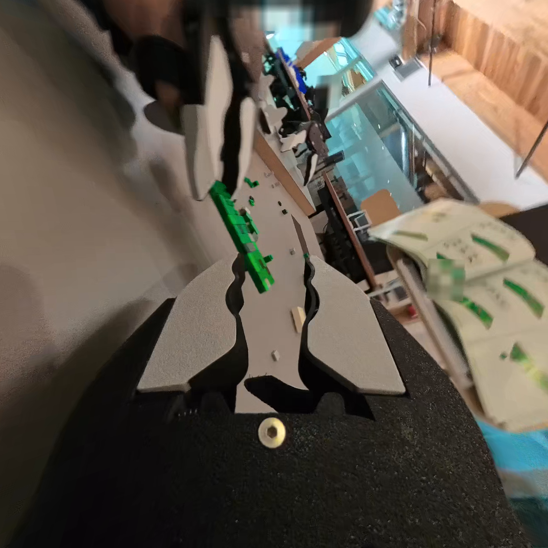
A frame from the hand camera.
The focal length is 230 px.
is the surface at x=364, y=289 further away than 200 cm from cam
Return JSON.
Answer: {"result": true}
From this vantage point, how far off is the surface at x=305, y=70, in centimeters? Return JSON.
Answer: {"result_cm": 469.9}
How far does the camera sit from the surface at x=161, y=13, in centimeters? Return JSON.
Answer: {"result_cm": 13.5}
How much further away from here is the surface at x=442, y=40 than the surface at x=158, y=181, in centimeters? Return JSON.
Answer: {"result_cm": 397.0}
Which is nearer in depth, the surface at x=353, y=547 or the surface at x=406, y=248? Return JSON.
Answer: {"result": "surface at x=353, y=547"}
